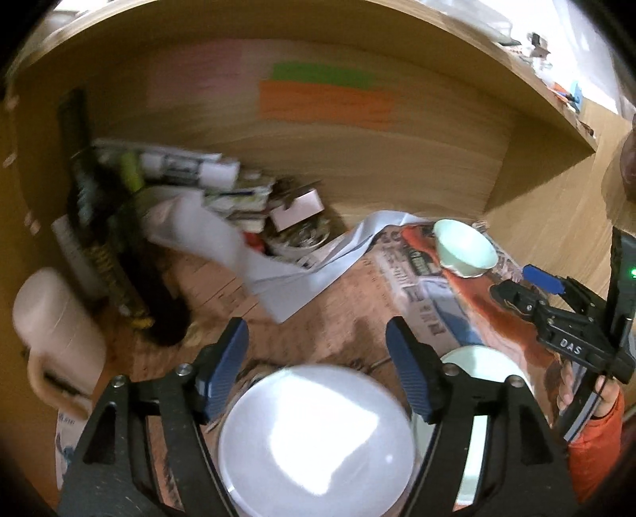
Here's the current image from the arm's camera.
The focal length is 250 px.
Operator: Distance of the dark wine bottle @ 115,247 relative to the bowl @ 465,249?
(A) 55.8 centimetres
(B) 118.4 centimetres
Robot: (A) 55.8 centimetres
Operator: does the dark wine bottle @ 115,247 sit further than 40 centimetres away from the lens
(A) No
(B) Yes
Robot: (A) No
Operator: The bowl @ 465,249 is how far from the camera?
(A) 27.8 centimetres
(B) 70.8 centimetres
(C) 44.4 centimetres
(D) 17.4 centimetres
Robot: (C) 44.4 centimetres
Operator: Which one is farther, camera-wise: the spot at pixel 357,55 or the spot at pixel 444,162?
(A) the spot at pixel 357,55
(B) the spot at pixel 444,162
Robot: (B) the spot at pixel 444,162
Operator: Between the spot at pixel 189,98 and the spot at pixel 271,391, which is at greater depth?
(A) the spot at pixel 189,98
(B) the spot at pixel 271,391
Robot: (A) the spot at pixel 189,98
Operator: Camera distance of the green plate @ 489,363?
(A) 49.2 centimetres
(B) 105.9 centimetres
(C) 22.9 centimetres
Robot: (C) 22.9 centimetres
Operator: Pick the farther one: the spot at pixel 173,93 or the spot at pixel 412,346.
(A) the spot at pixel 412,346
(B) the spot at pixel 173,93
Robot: (B) the spot at pixel 173,93
